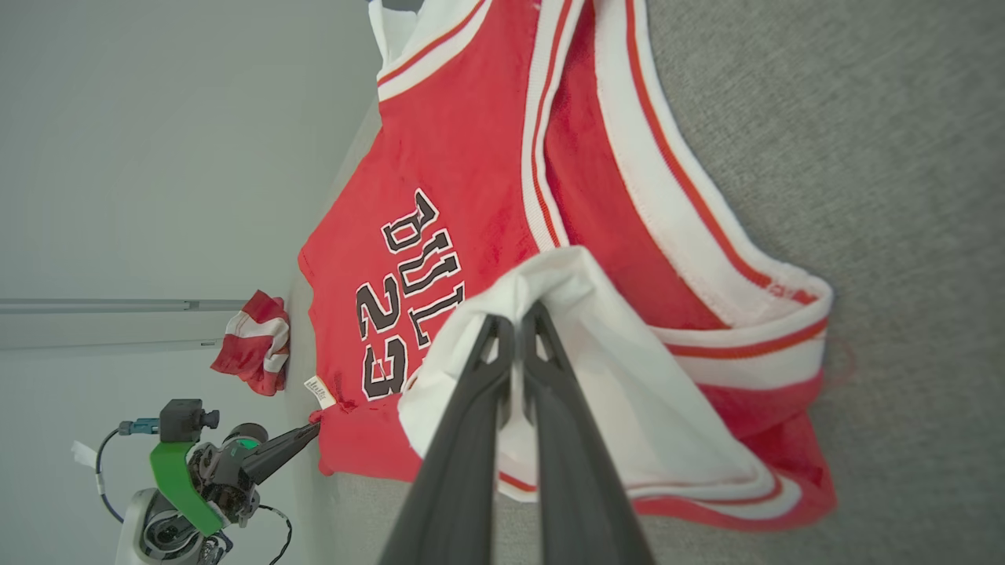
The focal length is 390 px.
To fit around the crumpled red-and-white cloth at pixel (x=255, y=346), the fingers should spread 9.5 centimetres.
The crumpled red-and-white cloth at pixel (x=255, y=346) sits 53.9 centimetres from the camera.
